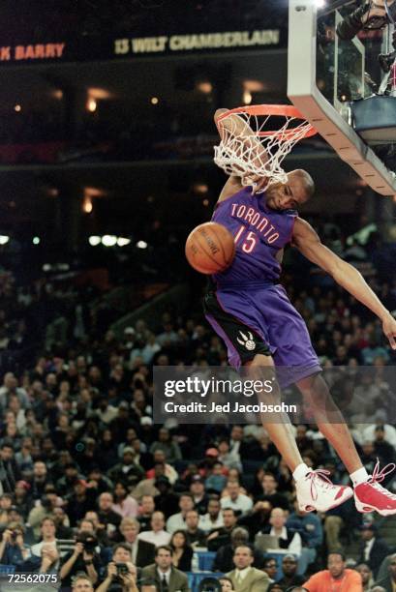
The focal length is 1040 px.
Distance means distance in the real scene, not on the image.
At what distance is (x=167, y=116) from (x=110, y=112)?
1.31 meters

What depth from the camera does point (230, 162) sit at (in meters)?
5.40

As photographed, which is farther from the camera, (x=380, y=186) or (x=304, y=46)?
(x=380, y=186)

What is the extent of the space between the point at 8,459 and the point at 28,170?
819 centimetres

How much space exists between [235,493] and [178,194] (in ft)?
37.2

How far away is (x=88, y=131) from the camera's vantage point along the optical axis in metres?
18.6

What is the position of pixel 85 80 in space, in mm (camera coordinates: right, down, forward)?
(-2003, -3842, 18531)

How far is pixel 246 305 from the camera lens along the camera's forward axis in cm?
559

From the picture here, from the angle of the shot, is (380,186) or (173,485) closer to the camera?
(380,186)

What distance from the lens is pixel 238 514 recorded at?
991 centimetres

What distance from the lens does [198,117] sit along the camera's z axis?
17.8 m

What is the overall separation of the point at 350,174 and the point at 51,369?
595 centimetres

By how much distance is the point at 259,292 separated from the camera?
5.63 meters

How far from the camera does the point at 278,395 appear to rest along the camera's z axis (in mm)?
5363

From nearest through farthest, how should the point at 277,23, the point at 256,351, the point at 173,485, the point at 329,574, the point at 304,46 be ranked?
the point at 304,46 < the point at 256,351 < the point at 329,574 < the point at 173,485 < the point at 277,23

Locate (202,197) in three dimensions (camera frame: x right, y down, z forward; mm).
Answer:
(95, -1924, 20344)

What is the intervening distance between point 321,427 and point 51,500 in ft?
19.3

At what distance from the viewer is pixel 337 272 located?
555cm

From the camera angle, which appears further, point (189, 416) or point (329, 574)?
point (189, 416)

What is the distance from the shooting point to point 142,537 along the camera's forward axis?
985cm

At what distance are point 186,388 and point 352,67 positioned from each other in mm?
5847

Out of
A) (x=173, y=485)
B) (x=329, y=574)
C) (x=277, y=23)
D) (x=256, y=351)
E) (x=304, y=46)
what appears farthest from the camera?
(x=277, y=23)

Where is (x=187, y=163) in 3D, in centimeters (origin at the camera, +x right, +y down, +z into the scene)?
(-18, -228, 1795)
